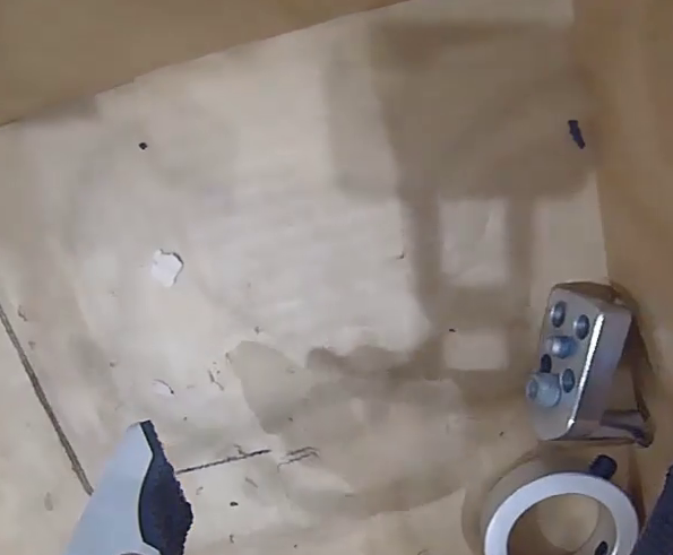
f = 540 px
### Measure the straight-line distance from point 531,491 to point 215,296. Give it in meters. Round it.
0.11

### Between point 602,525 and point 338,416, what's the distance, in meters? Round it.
0.10

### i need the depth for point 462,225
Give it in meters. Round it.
0.16

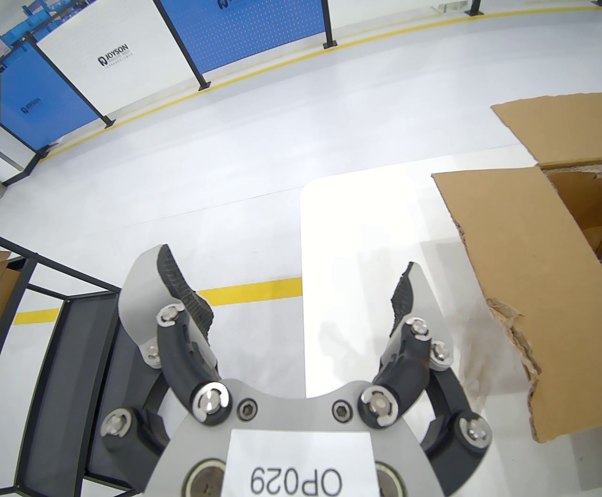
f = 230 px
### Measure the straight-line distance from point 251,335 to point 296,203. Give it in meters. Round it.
0.76

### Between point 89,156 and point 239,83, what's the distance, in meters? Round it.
1.79

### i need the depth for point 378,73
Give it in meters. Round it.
1.73

